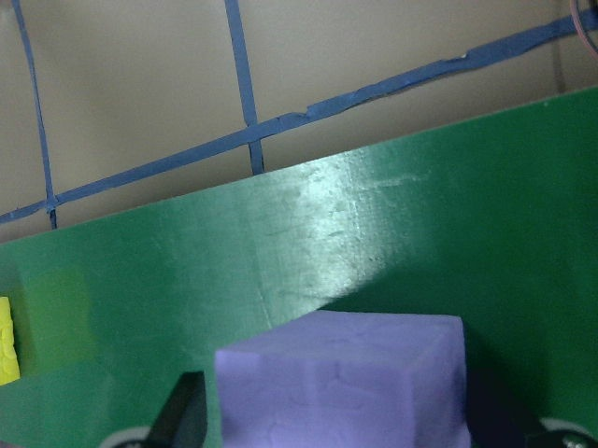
Prompt: What's the depth of the spot at x=148, y=412 in this frame? Report lengths in cm. Leave out the unit.
Response: 24.2

Prompt: What's the depth of the spot at x=35, y=186 in this frame? Report lengths in cm. Leave out the unit.
Response: 41.8

Prompt: What's the depth of the spot at x=340, y=210 in this frame? Report lengths in cm. Leave out the unit.
Response: 17.1

Prompt: What's the depth of the spot at x=145, y=31 in this frame? Report lengths in cm. Leave out the unit.
Response: 32.1

Prompt: What's the depth of the spot at x=457, y=127 in this frame? Report lengths in cm. Leave out the unit.
Response: 14.6

